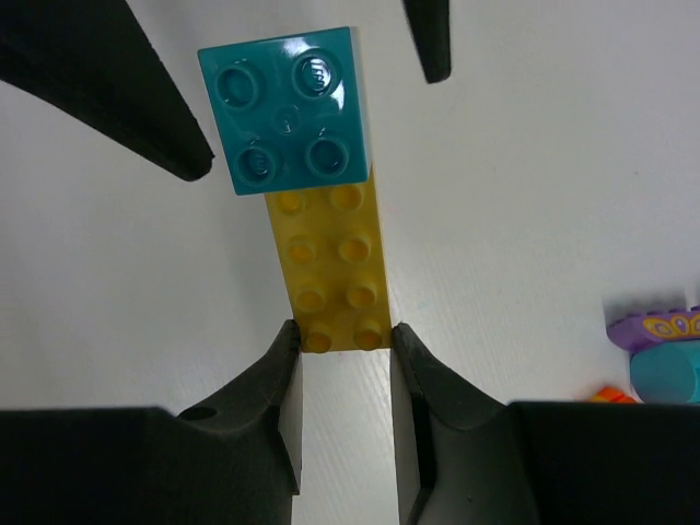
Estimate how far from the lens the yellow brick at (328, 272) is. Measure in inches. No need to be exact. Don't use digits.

Five inches.

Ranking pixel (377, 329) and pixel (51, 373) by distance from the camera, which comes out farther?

Pixel (51, 373).

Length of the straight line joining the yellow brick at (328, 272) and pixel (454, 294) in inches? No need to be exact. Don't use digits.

Eight inches.

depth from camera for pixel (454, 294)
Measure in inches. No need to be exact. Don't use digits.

Twelve inches.

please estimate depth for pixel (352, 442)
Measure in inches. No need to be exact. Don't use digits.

Twelve inches.

